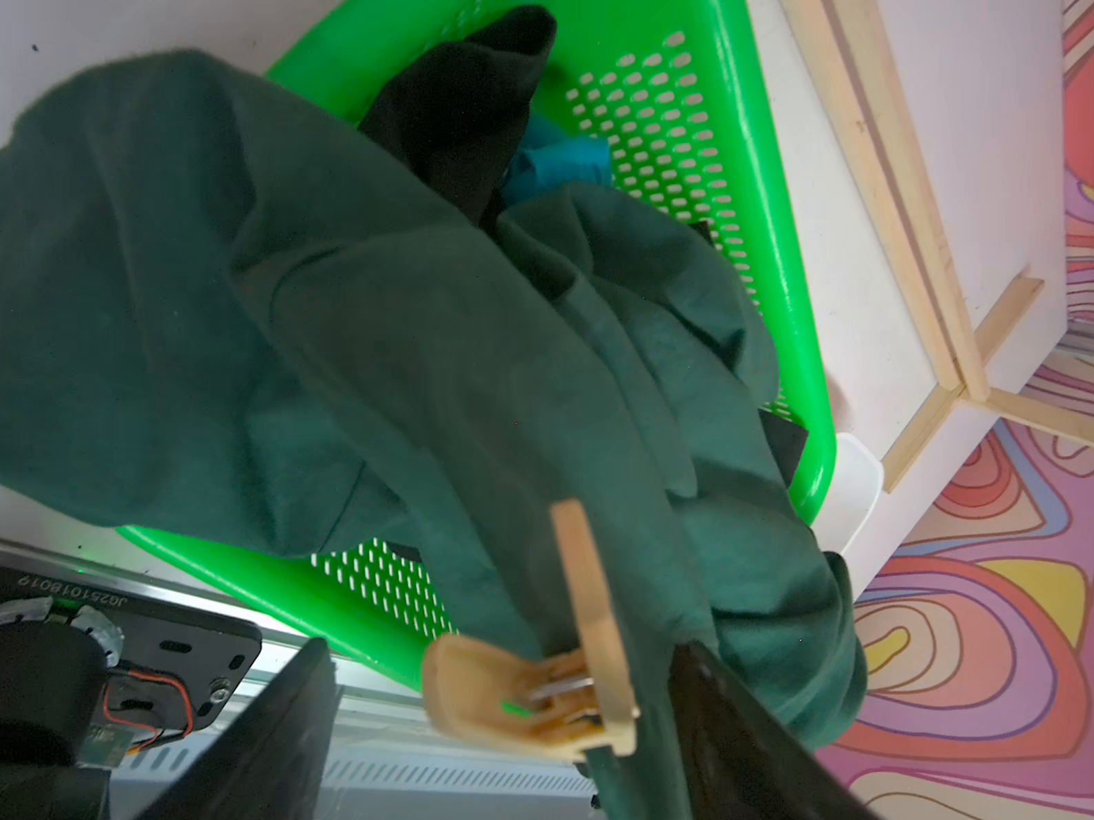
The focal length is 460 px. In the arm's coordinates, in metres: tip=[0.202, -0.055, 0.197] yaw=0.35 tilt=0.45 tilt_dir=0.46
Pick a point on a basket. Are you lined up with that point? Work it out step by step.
Basket: at (653, 73)
Where the gripper would land: (348, 370)
Error right in the picture ~ 0.126 m
Error up in the picture ~ 0.123 m
Picture right, in the arm's axes = (cos(yaw), sin(yaw)) = (cos(0.35), sin(0.35)) = (0.939, 0.343)
Picture up, in the arm's axes = (-sin(yaw), cos(yaw)) = (-0.343, 0.939)
Move = error right * picture right + error up * picture up = 0.126 * (0.939, 0.343) + 0.123 * (-0.343, 0.939) = (0.076, 0.159) m
New position = tip + move = (0.202, -0.055) + (0.076, 0.159) = (0.278, 0.104) m
Distance to move = sqrt(0.076**2 + 0.159**2) = 0.176 m
Lined up (within 0.02 m)? 0.176 >= 0.02, so no
